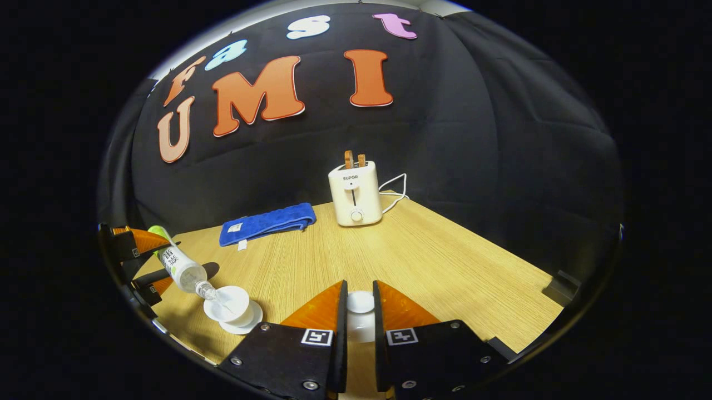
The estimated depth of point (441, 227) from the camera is 424 millimeters.
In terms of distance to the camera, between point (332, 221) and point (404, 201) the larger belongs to point (404, 201).
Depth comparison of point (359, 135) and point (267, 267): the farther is point (359, 135).
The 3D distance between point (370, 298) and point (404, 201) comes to 597 millimeters.
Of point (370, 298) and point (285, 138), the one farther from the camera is point (285, 138).
